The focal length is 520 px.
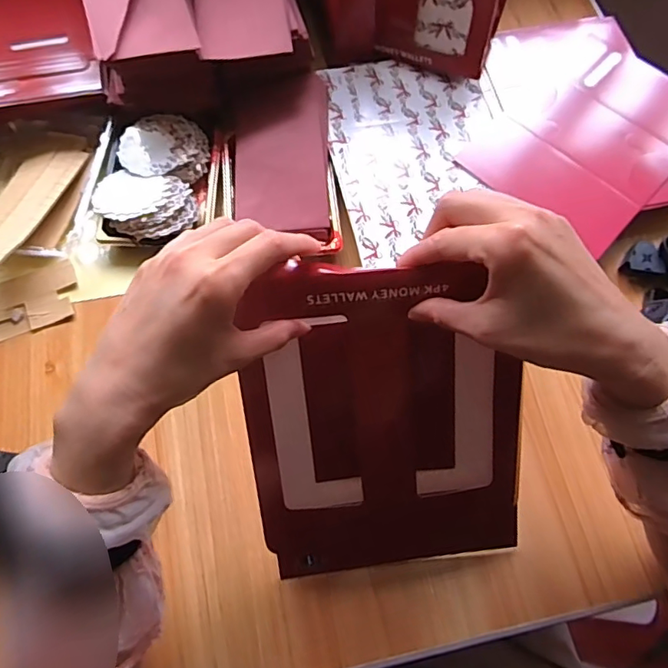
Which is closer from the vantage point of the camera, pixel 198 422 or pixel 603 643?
pixel 198 422

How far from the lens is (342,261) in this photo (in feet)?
1.718

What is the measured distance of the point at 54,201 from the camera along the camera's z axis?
1.687 feet

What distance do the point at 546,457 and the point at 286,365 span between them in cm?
25.4

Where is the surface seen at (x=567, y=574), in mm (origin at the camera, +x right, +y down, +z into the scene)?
(189, 194, 418)

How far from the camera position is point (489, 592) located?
1.353 ft

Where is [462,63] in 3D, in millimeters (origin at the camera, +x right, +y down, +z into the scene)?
(137, -289, 553)

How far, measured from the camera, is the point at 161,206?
19.73 inches

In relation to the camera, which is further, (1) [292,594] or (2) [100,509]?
(1) [292,594]

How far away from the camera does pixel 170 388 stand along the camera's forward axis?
0.923ft

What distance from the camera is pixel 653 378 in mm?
274

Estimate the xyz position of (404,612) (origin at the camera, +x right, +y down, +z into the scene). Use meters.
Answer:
(0.055, 0.219, 0.407)

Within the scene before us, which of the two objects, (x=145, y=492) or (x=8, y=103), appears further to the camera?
(x=8, y=103)

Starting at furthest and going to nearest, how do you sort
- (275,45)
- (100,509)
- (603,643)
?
1. (603,643)
2. (275,45)
3. (100,509)

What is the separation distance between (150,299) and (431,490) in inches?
9.44

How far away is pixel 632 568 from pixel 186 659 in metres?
0.360

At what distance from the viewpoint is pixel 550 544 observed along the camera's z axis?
0.427 m

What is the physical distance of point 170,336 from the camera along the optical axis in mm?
273

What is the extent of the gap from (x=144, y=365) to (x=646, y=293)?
1.561 feet

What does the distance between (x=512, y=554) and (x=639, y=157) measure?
16.69 inches

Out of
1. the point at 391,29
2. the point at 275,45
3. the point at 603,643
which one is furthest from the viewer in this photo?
the point at 603,643

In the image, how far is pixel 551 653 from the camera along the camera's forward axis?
0.568m

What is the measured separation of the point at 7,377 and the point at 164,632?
26.6 cm
